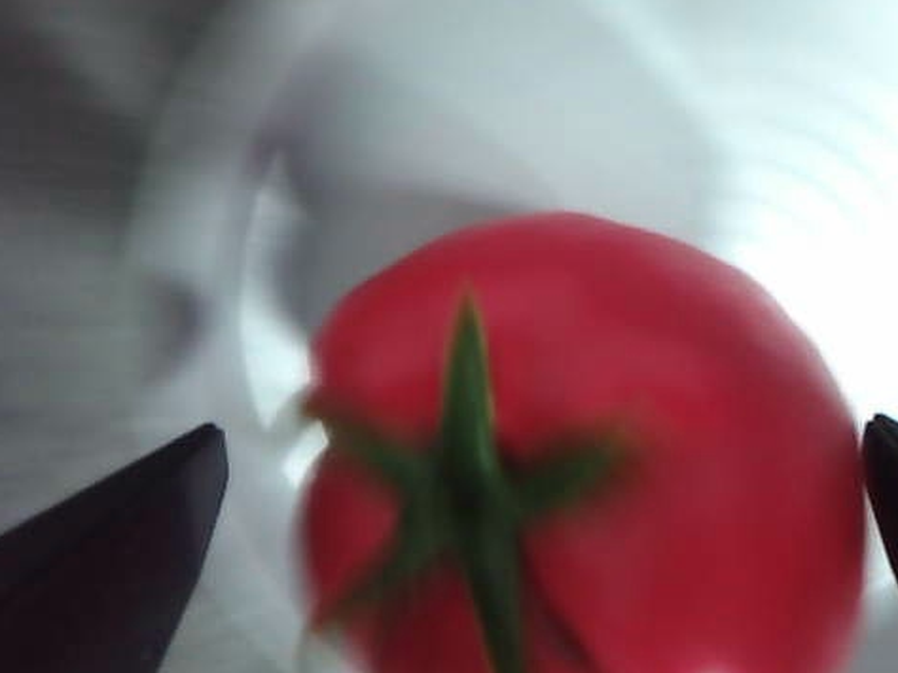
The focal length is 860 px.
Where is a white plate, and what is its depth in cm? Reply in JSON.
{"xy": [796, 27], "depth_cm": 13.9}
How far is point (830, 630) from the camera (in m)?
0.106
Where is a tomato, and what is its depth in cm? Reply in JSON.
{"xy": [696, 565], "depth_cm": 9.9}
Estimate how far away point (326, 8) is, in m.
0.127
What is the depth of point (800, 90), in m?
0.144
